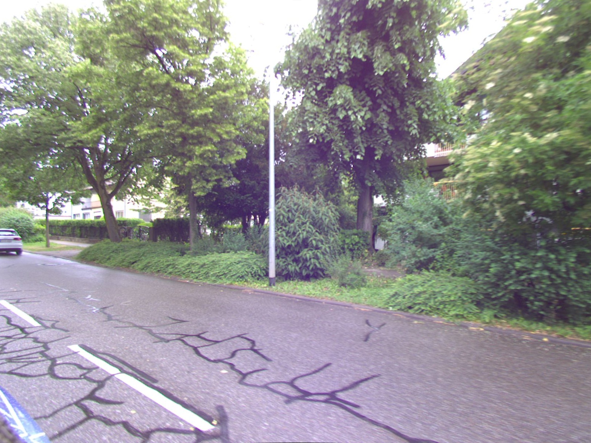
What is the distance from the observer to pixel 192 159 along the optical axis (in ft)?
38.0

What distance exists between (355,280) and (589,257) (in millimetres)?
4826

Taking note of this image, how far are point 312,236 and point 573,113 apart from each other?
6528 mm

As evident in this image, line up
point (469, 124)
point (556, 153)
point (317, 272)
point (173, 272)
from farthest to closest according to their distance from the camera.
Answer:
1. point (173, 272)
2. point (317, 272)
3. point (469, 124)
4. point (556, 153)

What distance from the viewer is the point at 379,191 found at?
14.8 meters

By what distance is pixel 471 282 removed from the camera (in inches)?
266

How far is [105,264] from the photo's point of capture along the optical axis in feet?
51.6

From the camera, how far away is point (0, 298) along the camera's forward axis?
7.92 meters

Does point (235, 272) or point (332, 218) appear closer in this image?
point (235, 272)

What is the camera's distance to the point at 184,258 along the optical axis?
14847mm

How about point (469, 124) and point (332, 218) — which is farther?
point (332, 218)

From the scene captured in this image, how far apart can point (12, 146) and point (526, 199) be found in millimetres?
20662

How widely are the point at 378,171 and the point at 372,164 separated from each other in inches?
41.5

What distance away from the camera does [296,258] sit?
1072 centimetres

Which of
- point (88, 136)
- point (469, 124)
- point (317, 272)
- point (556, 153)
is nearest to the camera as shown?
point (556, 153)

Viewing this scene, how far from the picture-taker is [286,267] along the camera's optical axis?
10386 mm

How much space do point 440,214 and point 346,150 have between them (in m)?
5.73

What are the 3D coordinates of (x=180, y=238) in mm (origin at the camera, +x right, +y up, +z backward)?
(-6636, -967, -21339)

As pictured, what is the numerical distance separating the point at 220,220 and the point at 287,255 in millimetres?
11455

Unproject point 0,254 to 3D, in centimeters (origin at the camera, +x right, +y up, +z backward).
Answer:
(-1495, -161, -1887)

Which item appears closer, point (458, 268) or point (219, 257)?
point (458, 268)

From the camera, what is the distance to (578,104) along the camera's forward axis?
471cm

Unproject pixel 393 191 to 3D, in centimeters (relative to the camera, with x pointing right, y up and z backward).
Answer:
(398, 118, -1491)
